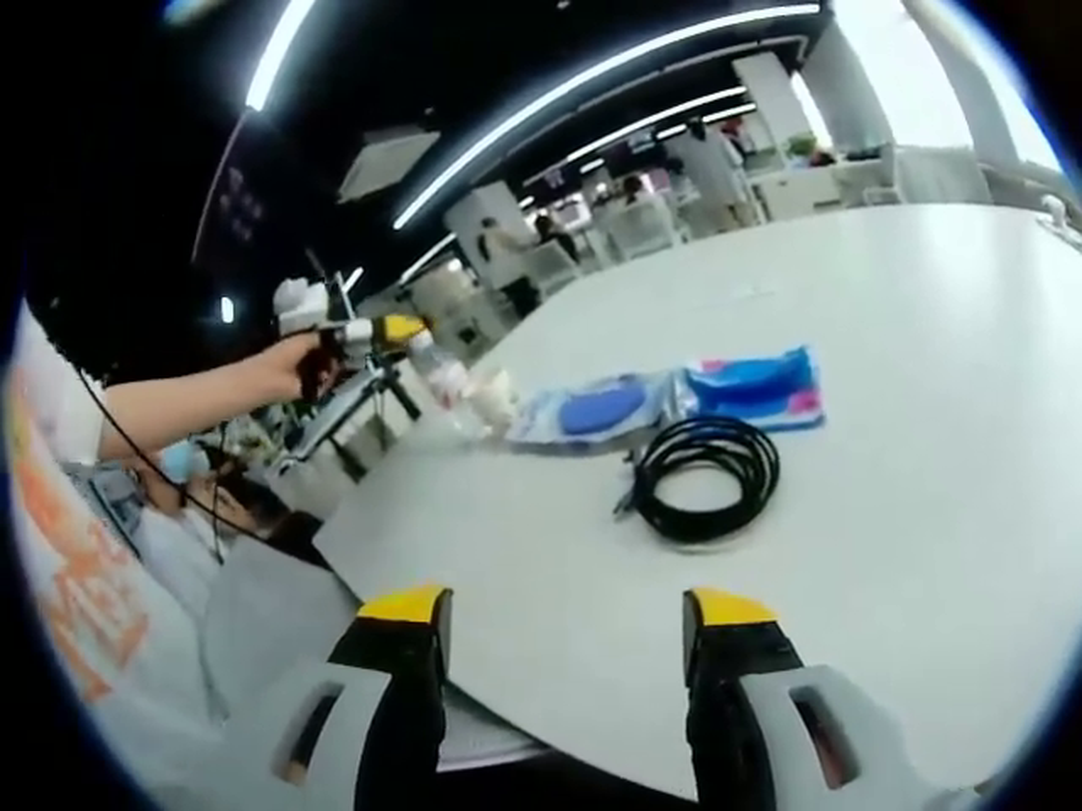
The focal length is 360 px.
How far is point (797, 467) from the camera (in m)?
0.217
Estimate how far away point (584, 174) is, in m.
3.023
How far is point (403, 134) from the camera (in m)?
2.066
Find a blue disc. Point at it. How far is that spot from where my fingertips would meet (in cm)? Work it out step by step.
Where the fingertips would meet: pixel (588, 567), depth ~ 12.8 cm
Blue disc: pixel (595, 413), depth ~ 39.6 cm
Ahead = object depth - fingertip depth = 39.6 - 12.8 = 26.8 cm
Right of the fingertips ~ 3.0 cm
Down from the fingertips ~ -6.5 cm
Straight-line distance = sqrt(ahead**2 + right**2 + down**2) = sqrt(26.8**2 + 3.0**2 + (-6.5)**2) = 27.7 cm
